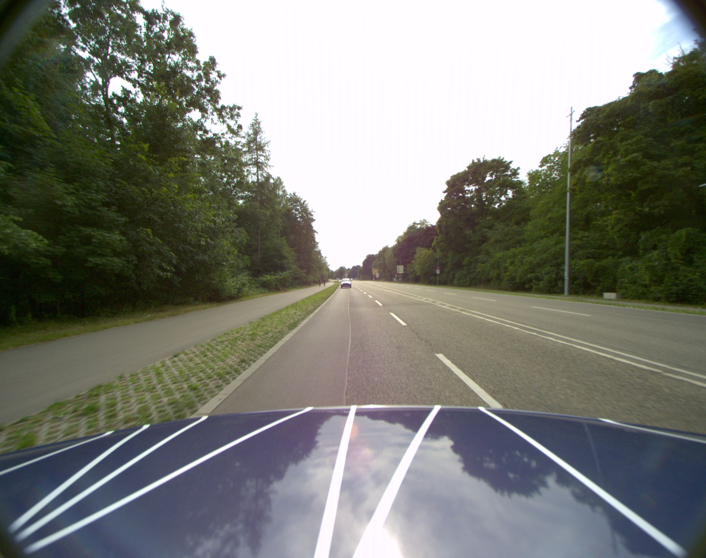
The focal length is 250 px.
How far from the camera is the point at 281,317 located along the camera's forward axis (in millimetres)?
10815

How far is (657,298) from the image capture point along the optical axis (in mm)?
13579

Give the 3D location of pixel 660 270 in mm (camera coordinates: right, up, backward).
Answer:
(15976, 583, -12926)

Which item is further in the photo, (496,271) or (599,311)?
(496,271)

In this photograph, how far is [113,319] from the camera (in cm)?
1011

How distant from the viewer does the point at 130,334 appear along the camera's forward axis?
302 inches

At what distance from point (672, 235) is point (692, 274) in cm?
219

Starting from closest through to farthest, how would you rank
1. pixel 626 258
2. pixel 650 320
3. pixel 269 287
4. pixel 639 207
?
1. pixel 650 320
2. pixel 639 207
3. pixel 626 258
4. pixel 269 287

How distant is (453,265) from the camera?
137ft

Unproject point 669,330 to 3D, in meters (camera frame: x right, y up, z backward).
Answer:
(8.17, -1.27, -6.43)

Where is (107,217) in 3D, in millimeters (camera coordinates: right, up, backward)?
(-8681, 2246, -8736)

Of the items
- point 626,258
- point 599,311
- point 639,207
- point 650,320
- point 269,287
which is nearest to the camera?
point 650,320

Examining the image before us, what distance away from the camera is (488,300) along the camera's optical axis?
601 inches

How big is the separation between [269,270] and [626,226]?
1289 inches

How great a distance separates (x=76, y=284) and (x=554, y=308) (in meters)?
19.2

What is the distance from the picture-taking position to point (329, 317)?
1106cm

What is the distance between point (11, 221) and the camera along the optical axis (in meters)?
6.68

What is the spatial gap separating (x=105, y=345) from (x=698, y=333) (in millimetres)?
15047

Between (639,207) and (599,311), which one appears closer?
(599,311)

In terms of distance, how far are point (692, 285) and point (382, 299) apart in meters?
15.0

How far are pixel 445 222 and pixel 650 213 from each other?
73.6 ft

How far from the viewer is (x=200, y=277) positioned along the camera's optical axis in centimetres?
1396

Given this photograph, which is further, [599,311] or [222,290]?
[222,290]
